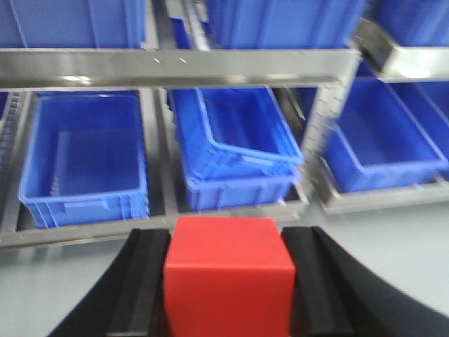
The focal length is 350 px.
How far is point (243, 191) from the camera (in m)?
1.07
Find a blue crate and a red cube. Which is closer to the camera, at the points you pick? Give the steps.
Blue crate: at (83, 175), depth: about 115.7 cm
Red cube: at (229, 276), depth: about 8.8 cm
Compare the depths: 8.8 < 115.7
Closer to the camera: red cube
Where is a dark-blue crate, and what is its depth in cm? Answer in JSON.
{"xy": [415, 22], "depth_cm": 87.7}
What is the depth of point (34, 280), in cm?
106.6
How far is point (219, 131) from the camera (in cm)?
129.1
